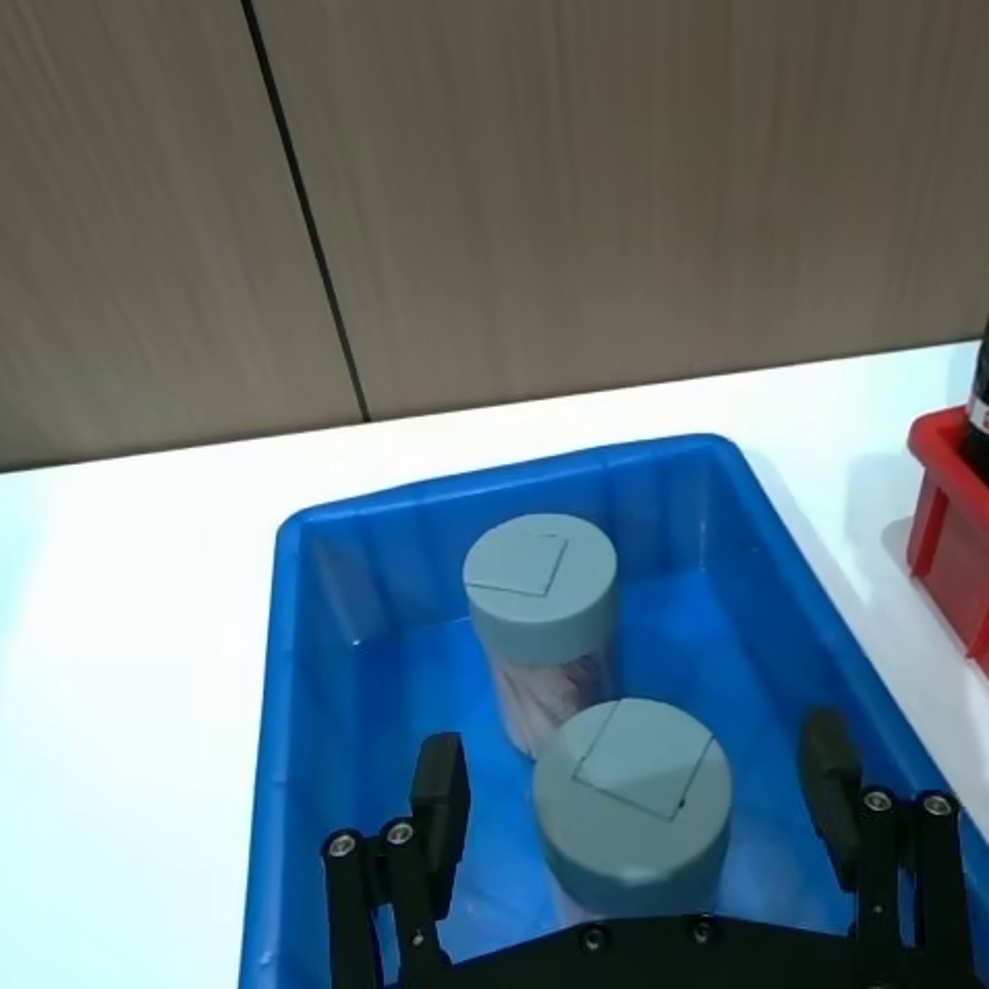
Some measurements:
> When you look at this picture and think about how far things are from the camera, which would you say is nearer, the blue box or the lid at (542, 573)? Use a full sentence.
The blue box and the lid at (542, 573) differ in depth, and the closer of them is the lid.
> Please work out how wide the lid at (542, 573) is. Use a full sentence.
The span of the lid at (542, 573) from edge to edge is 4.5cm.
